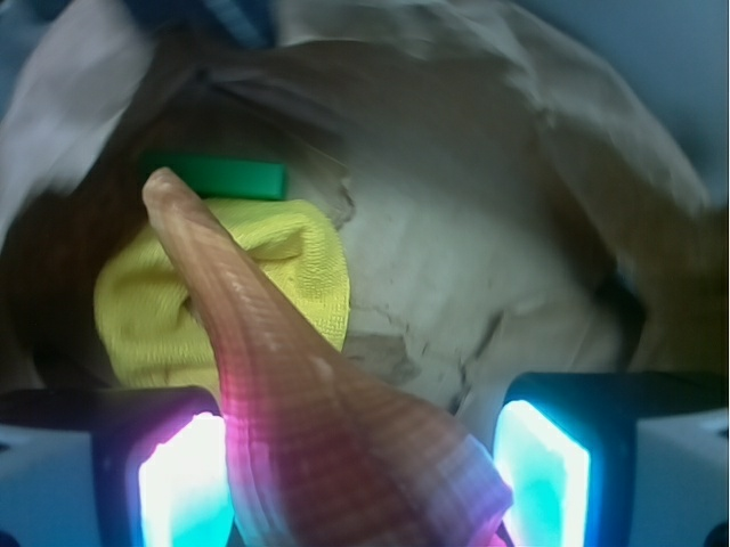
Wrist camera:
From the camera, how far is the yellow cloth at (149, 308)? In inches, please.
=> 5.9 inches
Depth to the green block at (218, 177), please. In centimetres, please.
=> 16.2 centimetres
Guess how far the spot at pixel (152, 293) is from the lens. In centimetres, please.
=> 15.3 centimetres
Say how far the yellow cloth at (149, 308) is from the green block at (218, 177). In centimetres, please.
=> 6.2 centimetres
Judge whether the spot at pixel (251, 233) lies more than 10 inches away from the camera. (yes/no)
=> no
